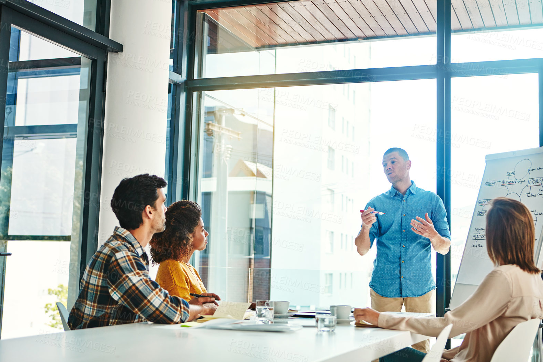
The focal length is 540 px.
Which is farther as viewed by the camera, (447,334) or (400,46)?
(400,46)

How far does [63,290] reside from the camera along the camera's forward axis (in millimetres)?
3700

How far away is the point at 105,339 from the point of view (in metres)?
1.72

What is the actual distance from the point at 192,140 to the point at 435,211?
86.2 inches

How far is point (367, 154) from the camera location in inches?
162

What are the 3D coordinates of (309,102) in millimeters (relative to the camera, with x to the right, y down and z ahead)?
(312, -651, 4440)

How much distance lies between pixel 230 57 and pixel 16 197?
2.24m

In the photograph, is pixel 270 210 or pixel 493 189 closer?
pixel 493 189

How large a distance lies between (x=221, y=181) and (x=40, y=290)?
69.4 inches

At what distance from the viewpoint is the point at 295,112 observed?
448 centimetres

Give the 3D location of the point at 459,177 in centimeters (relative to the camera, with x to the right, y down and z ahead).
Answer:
(138, -2, 391)

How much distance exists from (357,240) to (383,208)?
294 mm

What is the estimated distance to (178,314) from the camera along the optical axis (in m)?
2.07

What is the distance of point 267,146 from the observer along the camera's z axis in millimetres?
4549

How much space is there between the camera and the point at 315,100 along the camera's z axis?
174 inches

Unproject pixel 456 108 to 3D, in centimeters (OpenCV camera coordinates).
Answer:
(138, -54, 396)

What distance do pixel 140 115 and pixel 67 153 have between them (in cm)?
61

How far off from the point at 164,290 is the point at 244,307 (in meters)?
0.38

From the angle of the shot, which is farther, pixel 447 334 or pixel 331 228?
pixel 331 228

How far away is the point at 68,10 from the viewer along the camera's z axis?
3.77 m

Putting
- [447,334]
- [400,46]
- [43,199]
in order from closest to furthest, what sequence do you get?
[447,334]
[43,199]
[400,46]

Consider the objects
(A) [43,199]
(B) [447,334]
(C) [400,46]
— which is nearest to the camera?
(B) [447,334]

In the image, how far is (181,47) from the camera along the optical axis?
4724 millimetres
